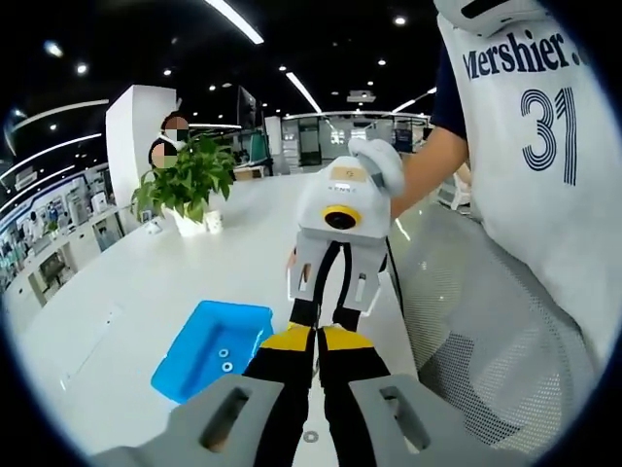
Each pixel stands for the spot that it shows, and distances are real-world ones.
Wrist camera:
The spot at pixel (x=284, y=189) lies at a distance from the spot at pixel (x=234, y=324) of about 100.7 centimeters.
The picture puts the spot at pixel (x=476, y=243) at a depth of 22.8 centimeters.
Measured from the camera, the spot at pixel (x=355, y=163) is 15.0 centimeters away.
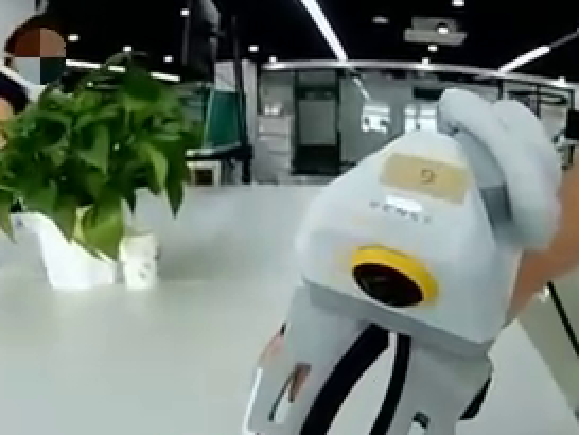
The spot at pixel (x=39, y=285) lies at a distance from the spot at pixel (x=264, y=433) of about 62.6 centimeters.
The picture puts the spot at pixel (x=39, y=285) at a depth of 64.0 centimeters.
Measured from the camera, the spot at pixel (x=412, y=92) is 535.4 centimeters away.
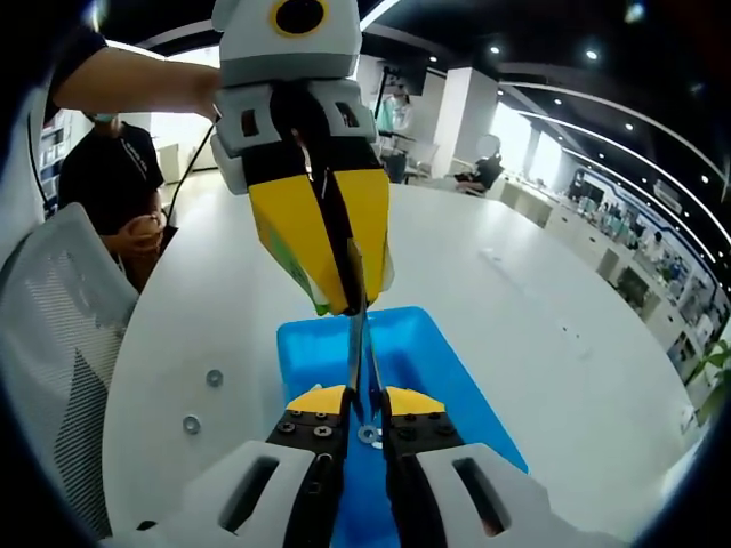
The spot at pixel (x=411, y=90) lies at a distance from the spot at pixel (x=384, y=338) of about 189.0 centimeters.
The picture puts the spot at pixel (x=424, y=155) at a depth of 311.2 centimeters.
Measured from the camera, the spot at pixel (x=411, y=90) is 137.0 centimeters away.
